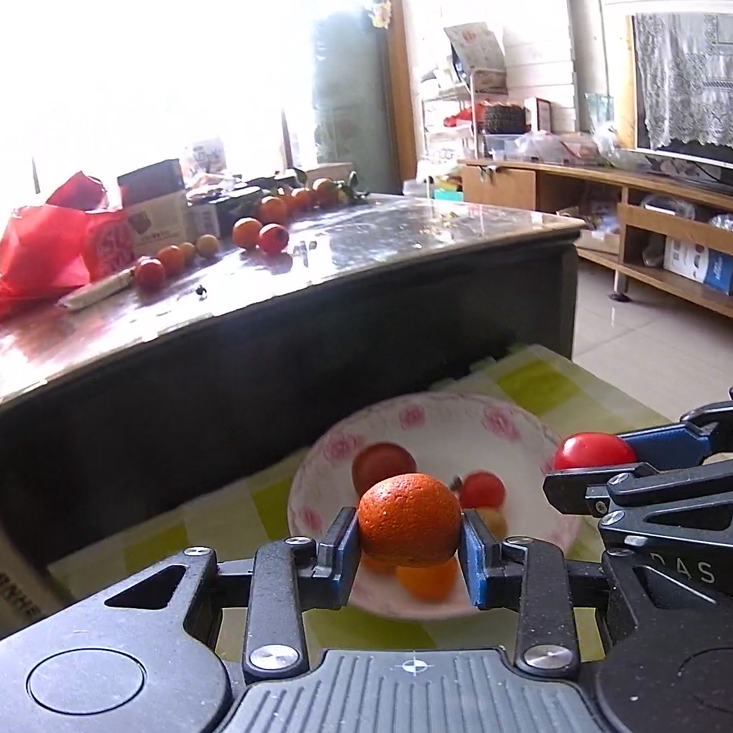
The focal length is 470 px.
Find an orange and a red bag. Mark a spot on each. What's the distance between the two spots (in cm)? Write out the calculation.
Orange: at (406, 515), depth ≈ 13.4 cm
Red bag: at (54, 249), depth ≈ 39.7 cm
Gap in the image plane ≈ 47.2 cm
Depth gap = 39.7 − 13.4 = 26.3 cm
Total distance = √(gap in the image plane² + depth gap²) = √(47.2² + 26.3²) = 54.0 cm
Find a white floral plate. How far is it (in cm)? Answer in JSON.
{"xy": [454, 434], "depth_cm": 34.2}
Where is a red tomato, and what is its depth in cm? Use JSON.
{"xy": [579, 451], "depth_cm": 17.5}
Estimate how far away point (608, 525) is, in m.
0.113
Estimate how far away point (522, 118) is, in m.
1.612
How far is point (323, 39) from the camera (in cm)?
204.0
